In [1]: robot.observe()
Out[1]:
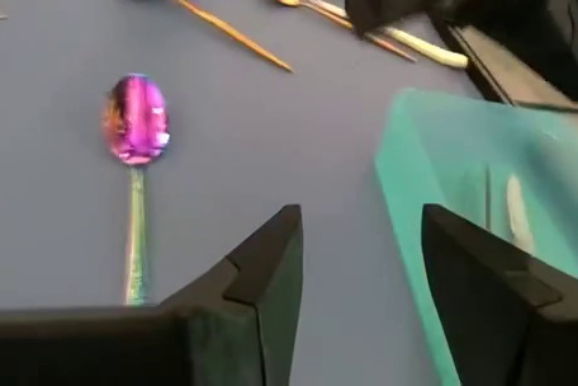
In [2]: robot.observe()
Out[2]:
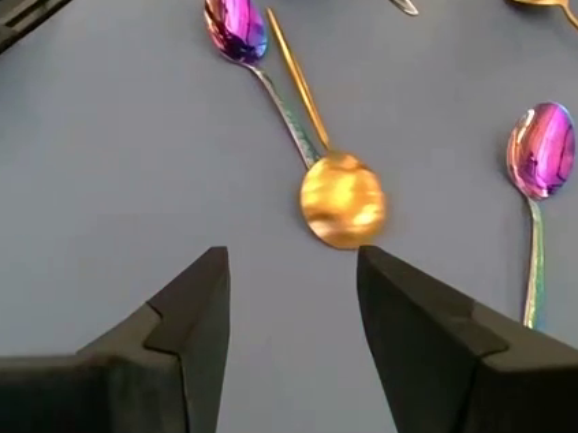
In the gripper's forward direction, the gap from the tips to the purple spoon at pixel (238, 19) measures 23.1 cm.
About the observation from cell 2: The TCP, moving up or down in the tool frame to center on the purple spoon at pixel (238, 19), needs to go 6.2 cm up.
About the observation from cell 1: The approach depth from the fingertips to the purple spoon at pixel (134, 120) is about 16.8 cm.
